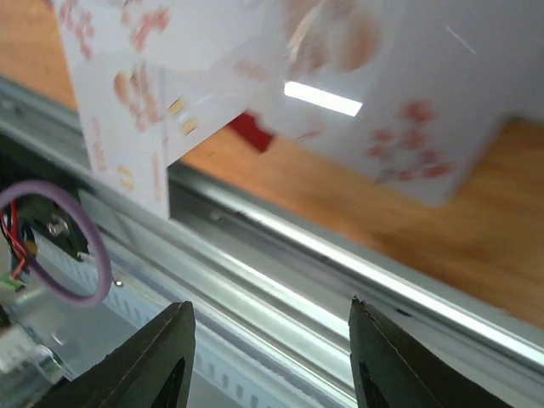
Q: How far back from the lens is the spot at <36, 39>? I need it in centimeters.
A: Estimated at 14.5 cm.
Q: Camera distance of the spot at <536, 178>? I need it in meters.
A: I'd say 0.071 m.
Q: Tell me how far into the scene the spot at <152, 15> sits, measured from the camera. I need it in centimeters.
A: I'd say 10.1 cm.
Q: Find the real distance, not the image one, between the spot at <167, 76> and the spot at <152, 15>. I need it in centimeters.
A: They're about 1.8 cm apart.
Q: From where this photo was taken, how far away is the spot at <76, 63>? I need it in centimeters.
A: Close to 13.3 cm.
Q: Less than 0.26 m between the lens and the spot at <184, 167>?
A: Yep
